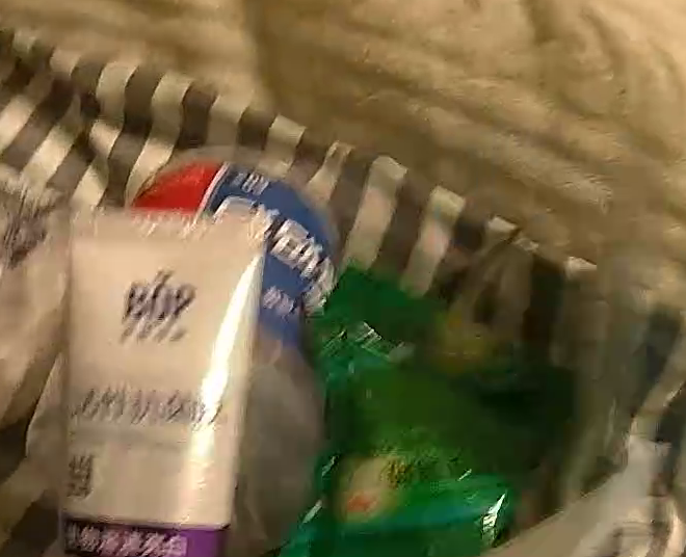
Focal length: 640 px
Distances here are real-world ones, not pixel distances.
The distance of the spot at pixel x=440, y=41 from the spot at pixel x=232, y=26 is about 6.3cm.
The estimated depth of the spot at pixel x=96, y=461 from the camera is 8.5cm.
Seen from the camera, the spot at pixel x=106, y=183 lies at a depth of 19.5cm.
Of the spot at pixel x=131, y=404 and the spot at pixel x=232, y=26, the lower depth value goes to the spot at pixel x=131, y=404.
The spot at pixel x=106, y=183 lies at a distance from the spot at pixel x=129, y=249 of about 11.2cm.
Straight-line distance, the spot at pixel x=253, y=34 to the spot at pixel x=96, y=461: 14.6cm.
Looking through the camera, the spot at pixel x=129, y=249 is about 9.4cm away.
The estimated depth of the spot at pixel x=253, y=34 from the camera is 18.8cm.
